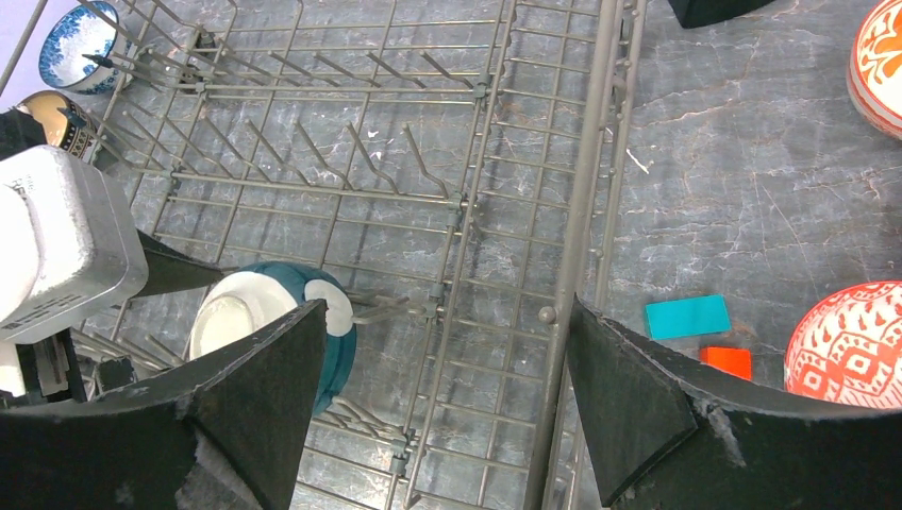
The horizontal offset in the image from the tool tip to the dish rack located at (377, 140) is 68 mm to the left.
Along the tool axis, the dish rack sits beyond the tool tip by 289 mm.
